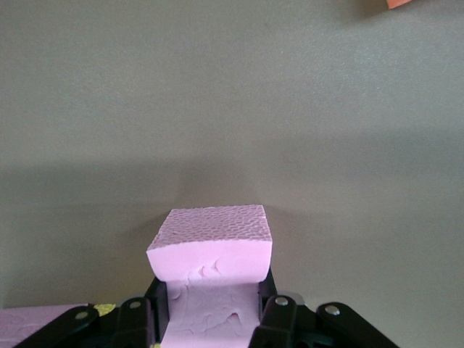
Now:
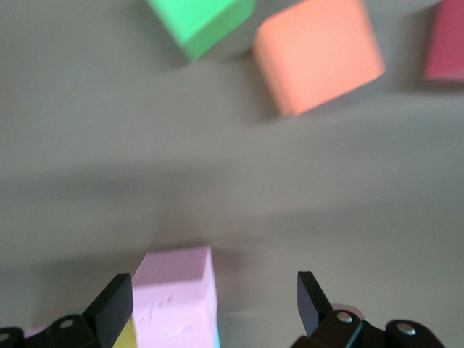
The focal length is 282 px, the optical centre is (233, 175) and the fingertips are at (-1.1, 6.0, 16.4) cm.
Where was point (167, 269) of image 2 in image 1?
[208, 224]
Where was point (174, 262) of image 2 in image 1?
[217, 218]
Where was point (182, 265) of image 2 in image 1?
[230, 221]
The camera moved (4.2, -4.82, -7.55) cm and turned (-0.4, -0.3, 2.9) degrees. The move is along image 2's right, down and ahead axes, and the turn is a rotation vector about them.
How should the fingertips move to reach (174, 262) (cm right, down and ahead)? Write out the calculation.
Same point in image 1: (217, 218)
Lens distortion: small
With the camera's turn undone = (217, 218) rotated by (0.4, 0.3, -2.9) degrees = (221, 217)
Disparity in x = 221 - 174 = 47 px
Pixels from centre = 221 - 233 = -12 px
Depth = (focal length × move right - pixels from centre × move ahead) / disparity = (282 × 4.2 - (-12) × (-7.55)) / 47 = (1184.4 - 90.6) / 47 = 1093.8 / 47 = 23.3 cm
Right of the camera ≈ -4.9 cm
Down from the camera ≈ 7.3 cm
Offset = (right, down, depth) - fingertips = (-4.9, 7.3, 23.3) - (-1.1, 6.0, 16.4) = (-3.8, 1.3, 6.9) cm
Between the fingers? no
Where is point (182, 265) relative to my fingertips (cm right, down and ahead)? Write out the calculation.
Same point in image 1: (230, 221)
Lens distortion: small
With the camera's turn undone = (230, 221) rotated by (0.4, 0.3, -2.9) degrees = (234, 219)
Disparity in x = 234 - 182 = 52 px
Pixels from centre = 234 - 233 = 1 px
Depth = (focal length × move right - pixels from centre × move ahead) / disparity = (282 × 4.2 - 1 × (-7.55)) / 52 = (1184.4 - (-7.55)) / 52 = 1191.95 / 52 = 22.9 cm
Right of the camera = (x - centre x) × depth / focal length = (182 - 233) × 22.9 / 282 = -4.1 cm
Down from the camera = (y - centre y) × depth / focal length = (265 - 175) × 22.9 / 282 = 7.3 cm
Offset = (right, down, depth) - fingertips = (-4.1, 7.3, 22.9) - (-1.1, 6.0, 16.4) = (-3.0, 1.3, 6.5) cm
Between the fingers? no
